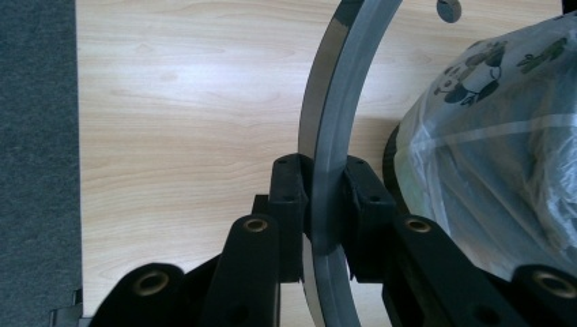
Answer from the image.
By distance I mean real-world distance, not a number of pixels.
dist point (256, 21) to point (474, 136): 31.8 cm
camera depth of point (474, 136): 26.0 cm
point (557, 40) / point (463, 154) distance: 10.6 cm
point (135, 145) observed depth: 37.3 cm
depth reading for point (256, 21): 41.7 cm
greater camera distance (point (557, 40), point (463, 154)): point (463, 154)
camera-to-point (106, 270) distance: 35.9 cm
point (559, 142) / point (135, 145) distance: 41.2 cm
